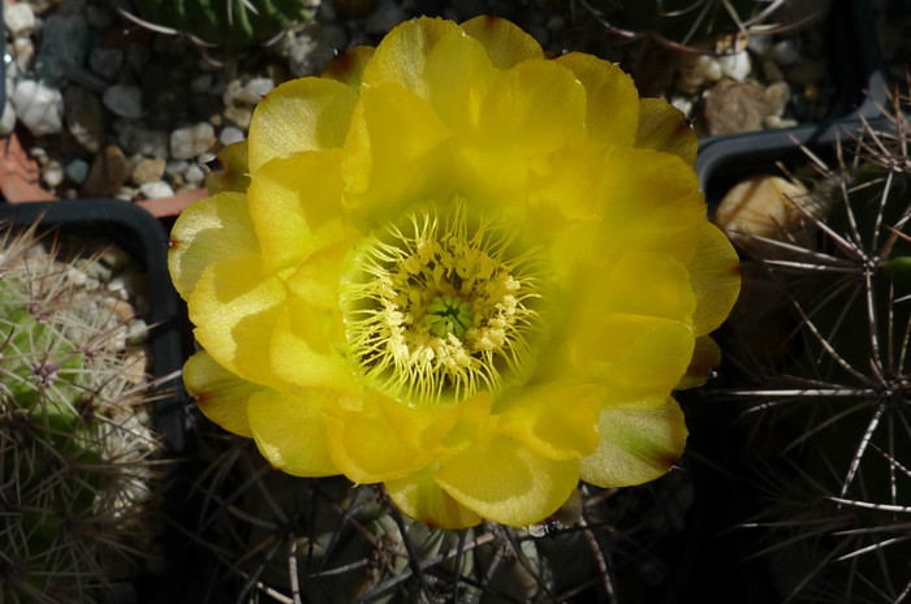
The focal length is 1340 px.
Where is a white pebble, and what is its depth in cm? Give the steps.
Location: (39, 107)
Opposite edges: (20, 82), (57, 132)
Span in pixels = √((57 - 20)² + (132 - 82)²) = 62 px
True span ≈ 1.0 cm
Distance = focal length · true span / span in pixels = 1340 · 1.0 / 62 = 21.6 cm
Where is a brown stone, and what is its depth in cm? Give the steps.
Location: (737, 107)
Opposite edges: (704, 113), (771, 103)
Span in pixels = √((771 - 704)² + (113 - 103)²) = 68 px
True span ≈ 1.1 cm
Distance = focal length · true span / span in pixels = 1340 · 1.1 / 68 = 21.7 cm
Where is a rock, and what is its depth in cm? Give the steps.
Location: (760, 207)
Opposite edges: (715, 223), (806, 192)
Span in pixels = √((806 - 715)² + (223 - 192)²) = 96 px
True span ≈ 1.5 cm
Distance = focal length · true span / span in pixels = 1340 · 1.5 / 96 = 20.9 cm
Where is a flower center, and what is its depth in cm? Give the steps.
Location: (440, 307)
Opposite edges: (354, 357), (534, 250)
Span in pixels = √((534 - 354)² + (357 - 250)²) = 209 px
True span ≈ 2.6 cm
Distance = focal length · true span / span in pixels = 1340 · 2.6 / 209 = 16.7 cm
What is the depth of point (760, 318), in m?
0.196
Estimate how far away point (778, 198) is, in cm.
20.6
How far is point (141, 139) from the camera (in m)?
0.221
